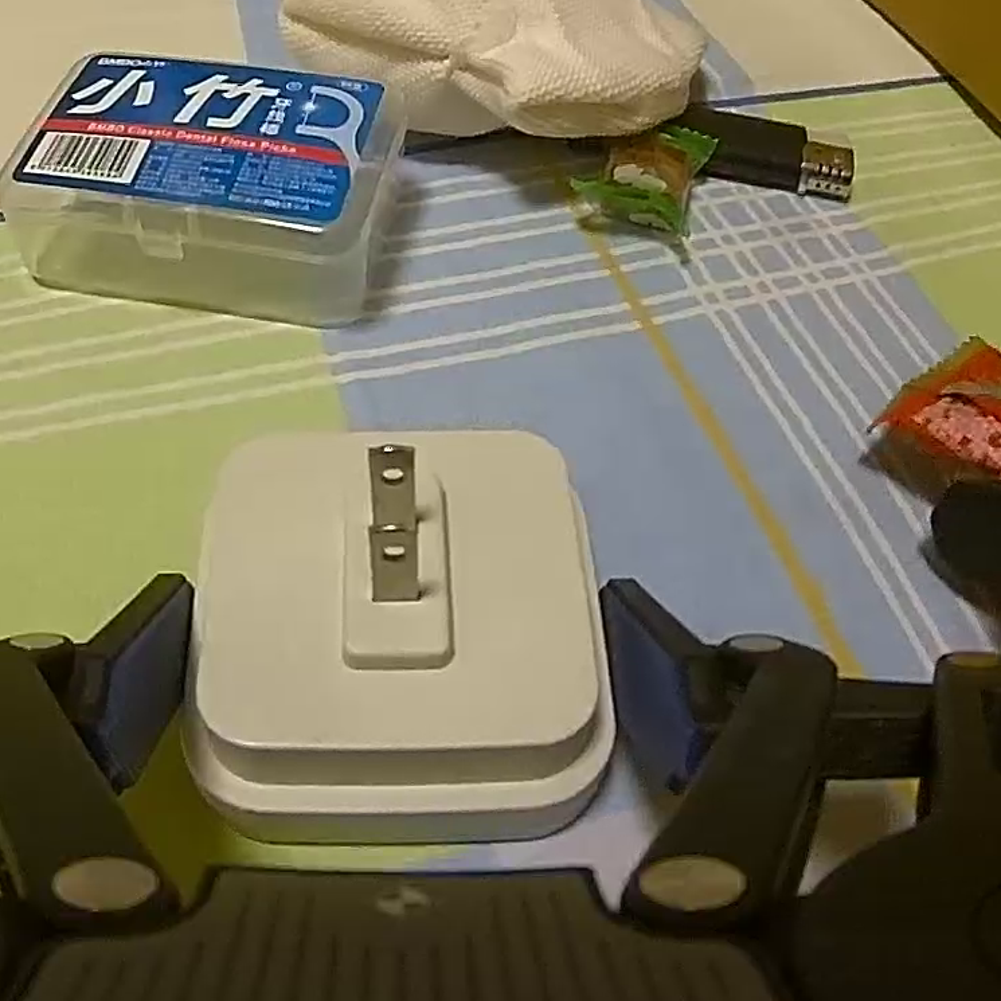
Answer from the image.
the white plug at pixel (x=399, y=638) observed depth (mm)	129
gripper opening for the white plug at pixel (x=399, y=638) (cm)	6
